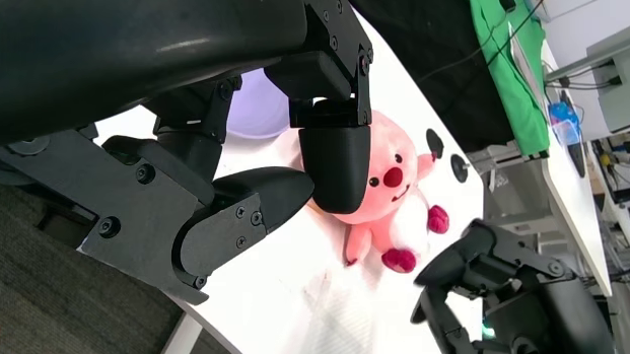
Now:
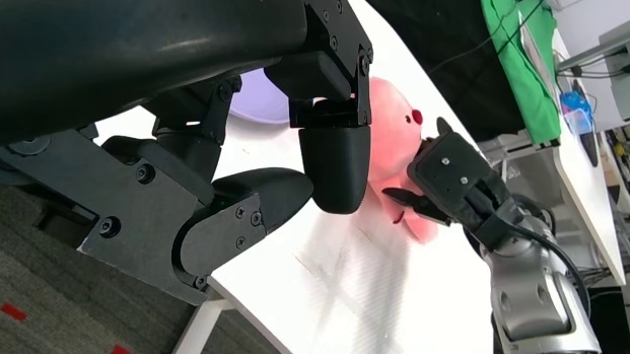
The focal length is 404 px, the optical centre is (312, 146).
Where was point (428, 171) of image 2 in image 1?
moved
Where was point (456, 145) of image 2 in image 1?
moved
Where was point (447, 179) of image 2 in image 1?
moved
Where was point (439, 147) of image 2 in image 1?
moved
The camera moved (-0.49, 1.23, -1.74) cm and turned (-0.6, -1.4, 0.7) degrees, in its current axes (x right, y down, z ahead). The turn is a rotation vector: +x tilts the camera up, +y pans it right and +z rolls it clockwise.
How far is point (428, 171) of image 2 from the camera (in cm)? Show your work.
In image 1: it moved, so can't triangulate
Depth ≈ 34.1 cm
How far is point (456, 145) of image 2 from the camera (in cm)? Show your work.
In image 1: it moved, so can't triangulate
Depth ≈ 34.3 cm
